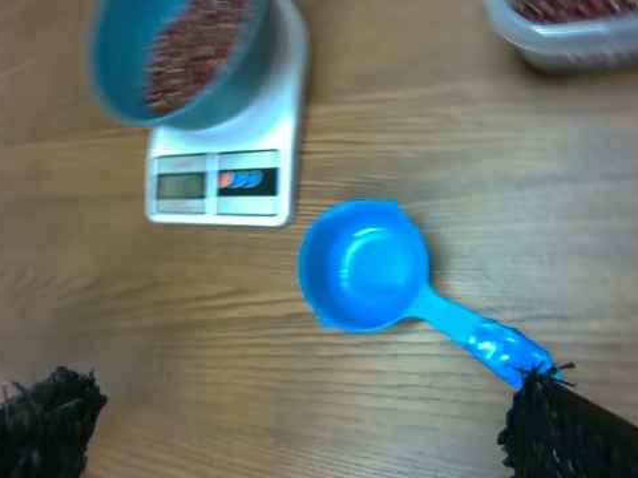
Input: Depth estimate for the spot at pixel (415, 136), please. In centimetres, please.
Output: About 33.2 centimetres.
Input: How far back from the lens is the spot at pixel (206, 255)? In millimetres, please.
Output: Maybe 397 millimetres.
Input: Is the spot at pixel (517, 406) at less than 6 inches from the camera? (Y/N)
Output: Y.
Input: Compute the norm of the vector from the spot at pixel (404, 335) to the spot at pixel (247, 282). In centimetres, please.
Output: Straight line: 14.2 centimetres.
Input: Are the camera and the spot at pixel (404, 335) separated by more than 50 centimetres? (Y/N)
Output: N.
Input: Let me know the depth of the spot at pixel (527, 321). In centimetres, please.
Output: 28.5 centimetres or so.
